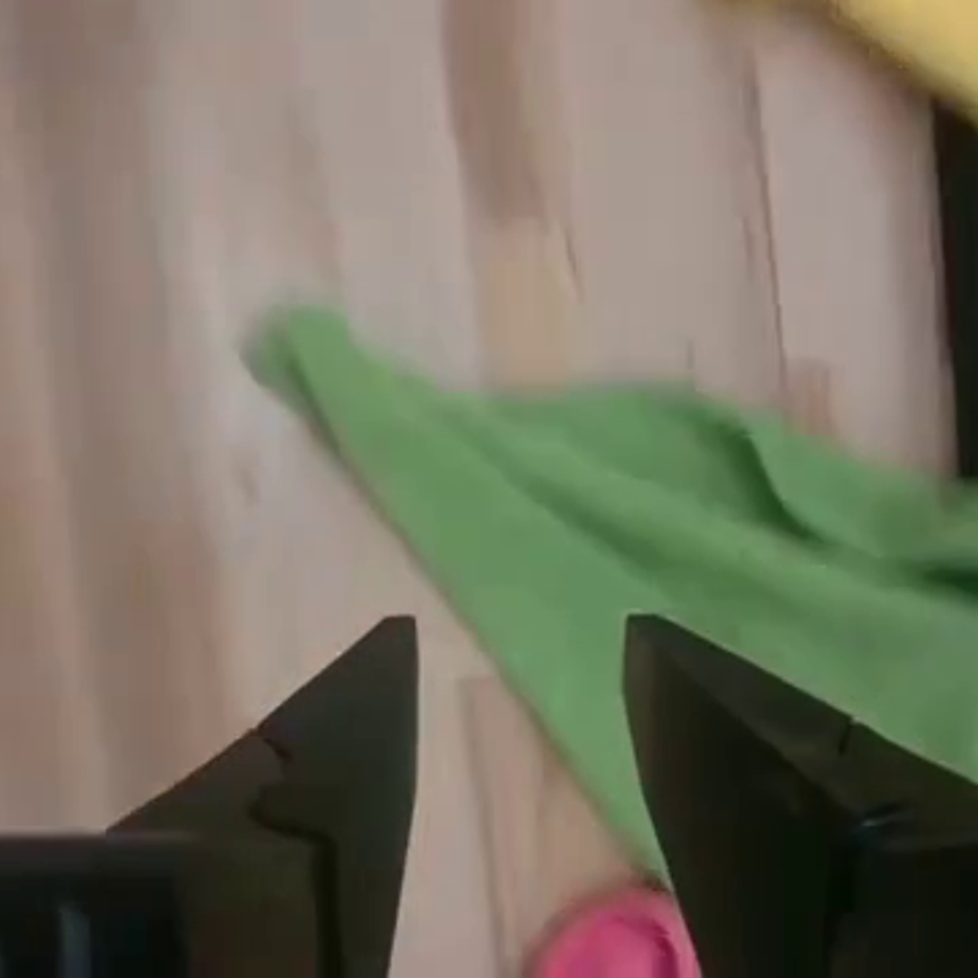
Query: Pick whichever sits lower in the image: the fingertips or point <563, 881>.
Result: Point <563, 881>.
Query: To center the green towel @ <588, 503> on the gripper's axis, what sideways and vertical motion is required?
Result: Right by 3.8 centimeters / down by 5.0 centimeters.
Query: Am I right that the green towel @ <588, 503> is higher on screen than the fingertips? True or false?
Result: True.
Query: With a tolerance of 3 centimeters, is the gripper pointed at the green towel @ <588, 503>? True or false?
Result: False.
